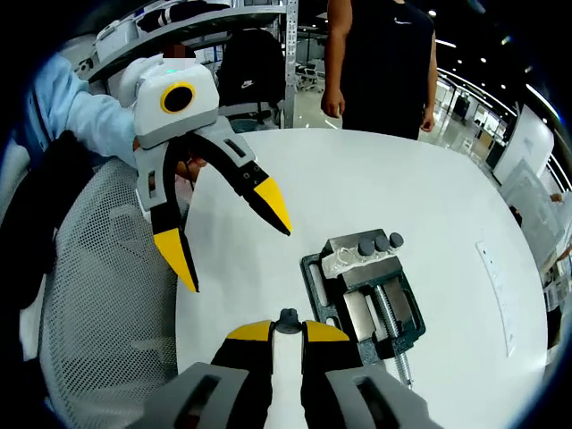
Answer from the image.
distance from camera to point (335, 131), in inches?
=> 19.3 in.
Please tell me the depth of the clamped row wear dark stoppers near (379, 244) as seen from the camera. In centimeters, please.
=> 18.3 cm.
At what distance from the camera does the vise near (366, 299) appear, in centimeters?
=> 19.1 cm.
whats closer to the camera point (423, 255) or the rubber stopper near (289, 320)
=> The rubber stopper near (289, 320).
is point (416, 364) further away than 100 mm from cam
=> Yes.
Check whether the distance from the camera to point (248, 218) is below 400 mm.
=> Yes.
